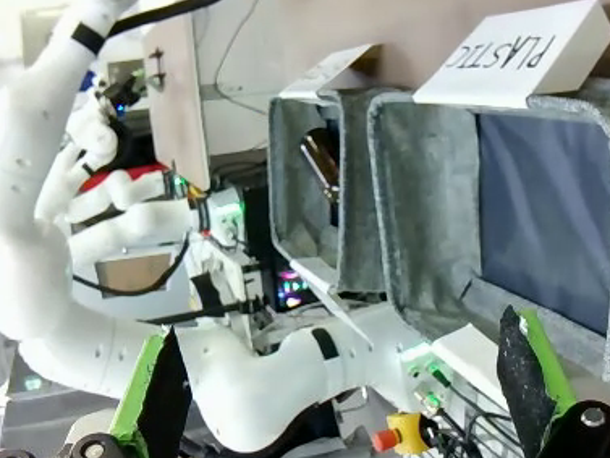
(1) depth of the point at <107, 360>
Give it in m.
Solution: I'd say 0.675 meters.
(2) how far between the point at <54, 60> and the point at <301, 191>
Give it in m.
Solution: Around 0.404 meters.
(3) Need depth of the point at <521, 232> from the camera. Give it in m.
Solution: The camera is 0.488 meters from the point at <521, 232>.
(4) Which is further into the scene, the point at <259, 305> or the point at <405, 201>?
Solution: The point at <259, 305>, it's more distant.
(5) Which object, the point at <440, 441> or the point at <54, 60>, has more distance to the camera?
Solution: The point at <440, 441> is the more distant one.
